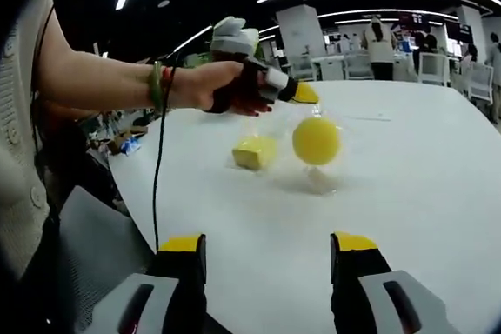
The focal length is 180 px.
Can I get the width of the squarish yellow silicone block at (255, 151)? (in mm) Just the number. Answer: 100
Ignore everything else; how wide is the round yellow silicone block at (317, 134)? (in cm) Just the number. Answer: 7.6
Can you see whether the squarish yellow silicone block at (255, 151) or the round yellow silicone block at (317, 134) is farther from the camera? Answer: squarish yellow silicone block
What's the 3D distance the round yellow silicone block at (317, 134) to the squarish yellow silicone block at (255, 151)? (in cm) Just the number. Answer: 15.0
